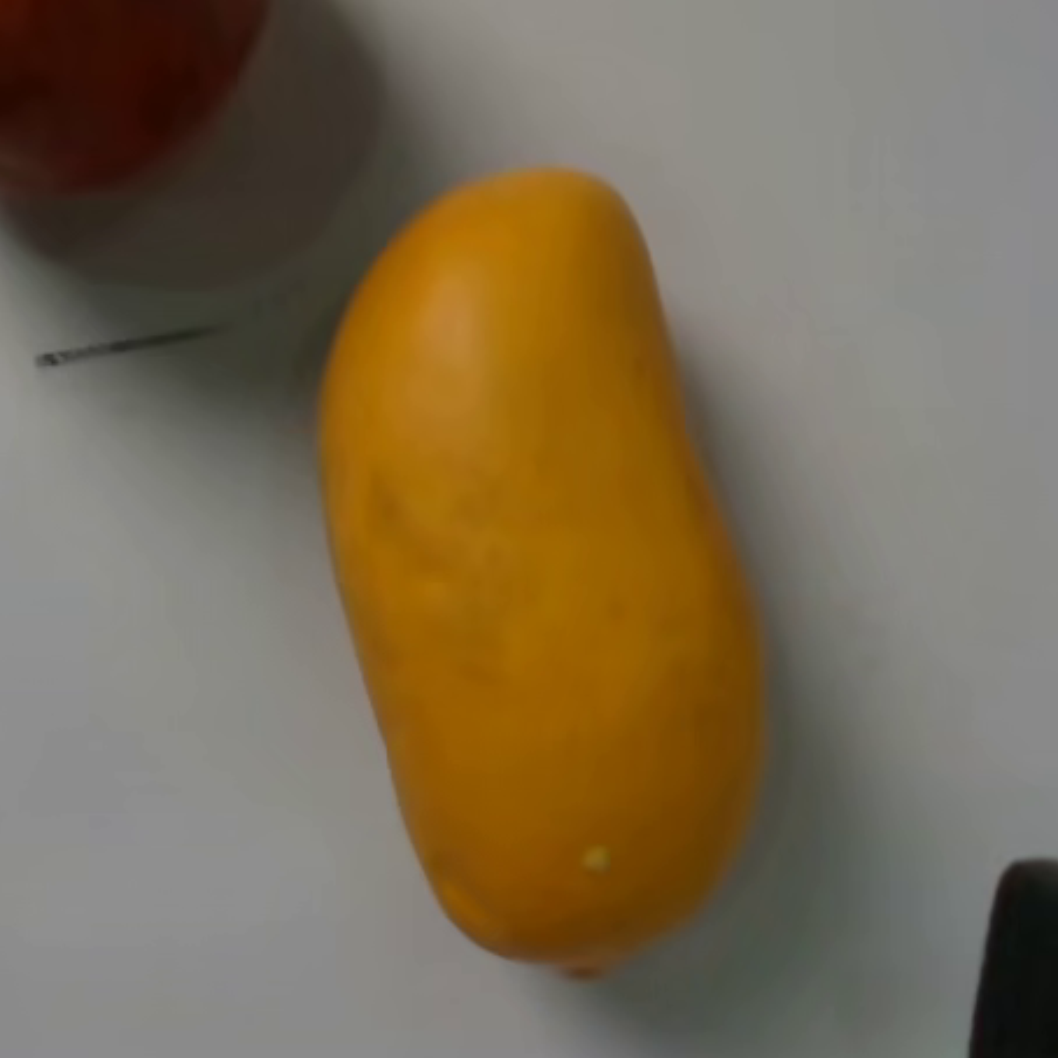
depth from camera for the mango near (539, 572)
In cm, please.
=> Looks like 20.4 cm.
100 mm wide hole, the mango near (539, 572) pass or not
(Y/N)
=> Y
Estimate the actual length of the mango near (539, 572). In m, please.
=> 0.118 m, roughly.
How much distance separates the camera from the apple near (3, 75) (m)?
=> Around 0.193 m.
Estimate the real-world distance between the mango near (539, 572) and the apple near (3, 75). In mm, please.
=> ~100 mm
